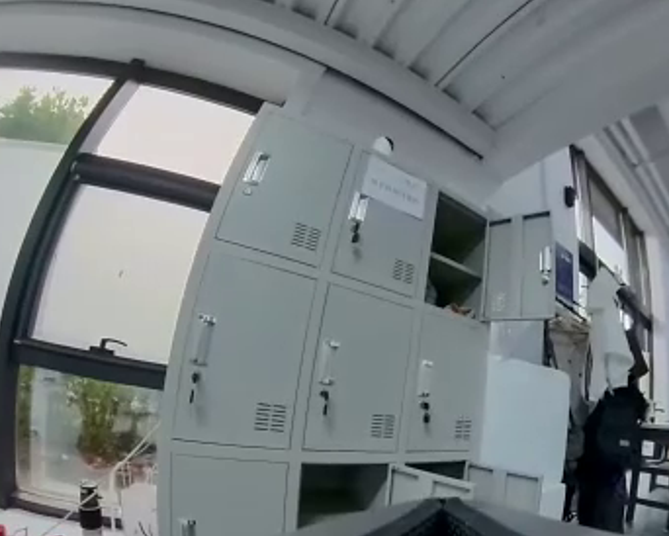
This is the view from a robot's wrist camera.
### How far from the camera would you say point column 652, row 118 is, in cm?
Roughly 268.5 centimetres from the viewpoint.

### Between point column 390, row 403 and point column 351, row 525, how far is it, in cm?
Roughly 73.0 centimetres in a straight line.

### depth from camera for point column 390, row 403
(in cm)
I'd estimate 73.1 centimetres.

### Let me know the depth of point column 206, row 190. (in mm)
Point column 206, row 190 sits about 1495 millimetres away.

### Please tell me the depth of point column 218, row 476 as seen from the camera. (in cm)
I'd say 56.7 centimetres.

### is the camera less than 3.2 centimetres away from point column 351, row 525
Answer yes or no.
No.

